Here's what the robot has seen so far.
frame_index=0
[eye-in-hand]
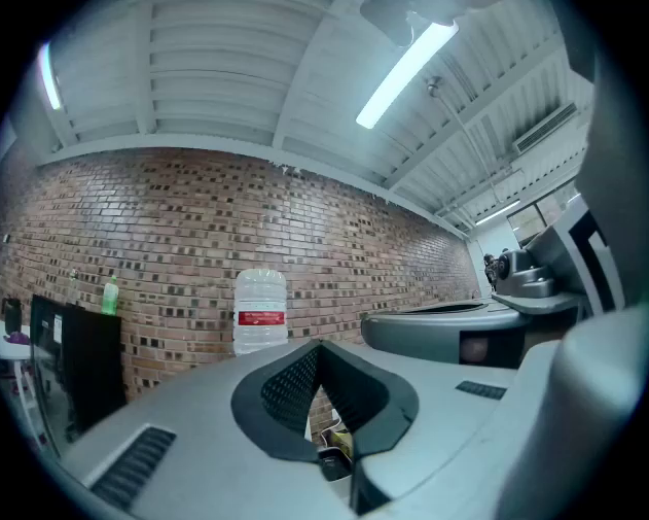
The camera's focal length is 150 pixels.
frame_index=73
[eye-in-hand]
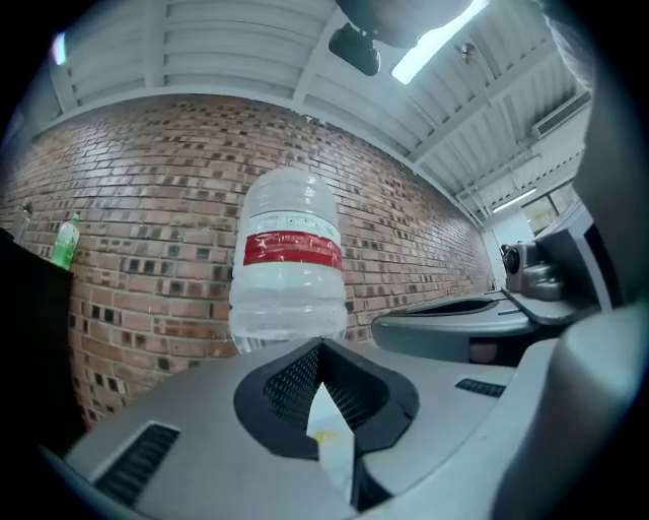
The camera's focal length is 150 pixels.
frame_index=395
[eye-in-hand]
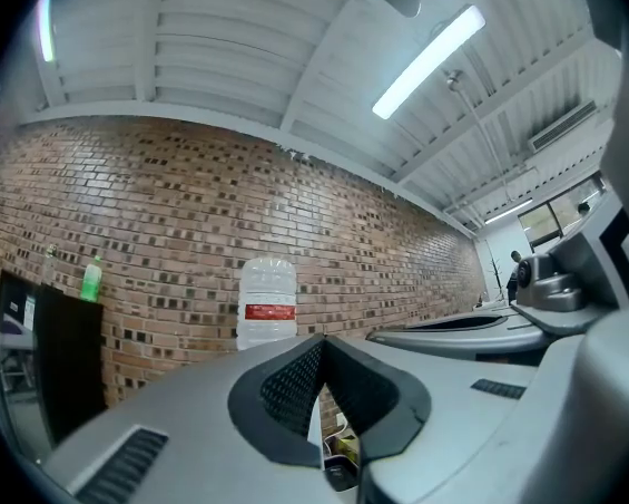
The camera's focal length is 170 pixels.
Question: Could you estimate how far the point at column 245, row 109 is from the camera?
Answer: approx. 130 centimetres

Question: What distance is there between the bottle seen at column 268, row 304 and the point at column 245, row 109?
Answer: approx. 181 centimetres

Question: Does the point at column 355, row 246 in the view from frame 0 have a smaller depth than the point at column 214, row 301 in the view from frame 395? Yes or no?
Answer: no

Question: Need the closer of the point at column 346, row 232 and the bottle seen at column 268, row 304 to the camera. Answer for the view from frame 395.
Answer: the bottle seen at column 268, row 304

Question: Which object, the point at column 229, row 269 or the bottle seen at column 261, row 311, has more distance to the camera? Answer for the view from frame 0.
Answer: the point at column 229, row 269

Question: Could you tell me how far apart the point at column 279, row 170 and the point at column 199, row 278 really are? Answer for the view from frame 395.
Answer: approx. 111 centimetres

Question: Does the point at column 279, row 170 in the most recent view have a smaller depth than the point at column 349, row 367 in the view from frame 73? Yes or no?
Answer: no

